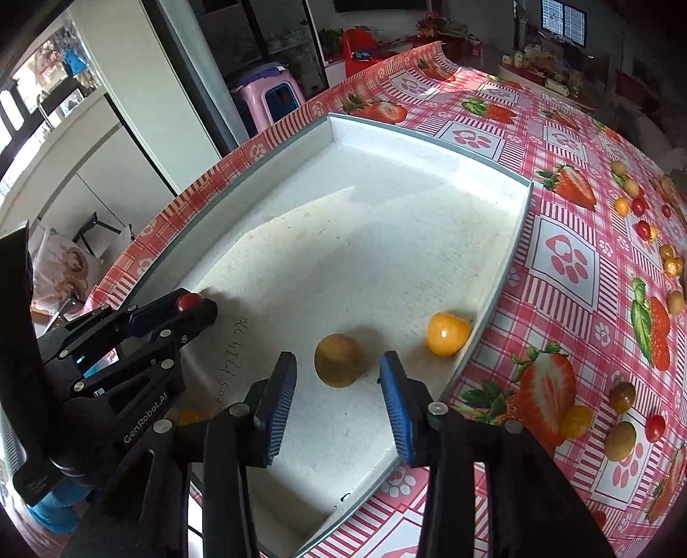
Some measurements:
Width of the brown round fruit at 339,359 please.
about 26mm
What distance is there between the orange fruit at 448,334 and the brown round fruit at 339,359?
about 56mm
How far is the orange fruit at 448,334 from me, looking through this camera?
about 125mm
